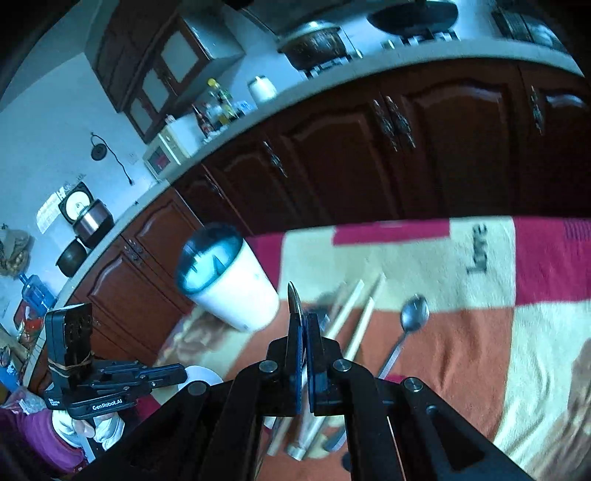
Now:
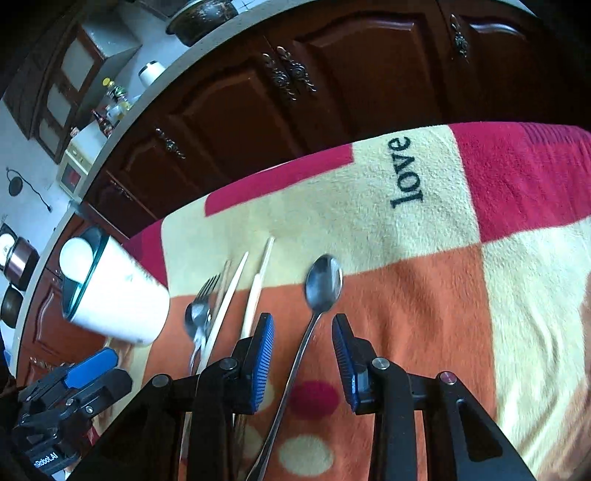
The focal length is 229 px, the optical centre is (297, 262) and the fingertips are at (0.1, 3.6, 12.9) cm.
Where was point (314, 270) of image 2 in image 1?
[409, 304]
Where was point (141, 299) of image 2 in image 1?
[259, 294]
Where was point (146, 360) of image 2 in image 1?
[244, 344]
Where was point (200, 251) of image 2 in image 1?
[318, 270]
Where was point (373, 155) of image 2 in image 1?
[462, 234]
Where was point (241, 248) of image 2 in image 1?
[355, 276]
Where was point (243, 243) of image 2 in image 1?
[358, 273]
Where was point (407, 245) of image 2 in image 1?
[471, 300]
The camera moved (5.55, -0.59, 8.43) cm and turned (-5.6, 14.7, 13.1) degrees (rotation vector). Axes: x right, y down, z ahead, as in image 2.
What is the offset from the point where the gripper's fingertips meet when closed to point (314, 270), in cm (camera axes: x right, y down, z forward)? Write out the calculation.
Match in image 1: (409, 304)
Lens distortion: too large to triangulate
Estimated depth: about 17.3 cm
Right of the camera = (x - centre x) * depth / focal length = (314 - 297) * 17.3 / 229 = 1.3 cm
Down from the camera = (y - centre y) * depth / focal length = (270 - 262) * 17.3 / 229 = 0.6 cm
From the fingertips = (right, down, depth) - fingertips = (1.3, 0.6, 17.3) - (0.1, 3.6, 12.9) = (1.2, -3.0, 4.4) cm
Between the fingers? no
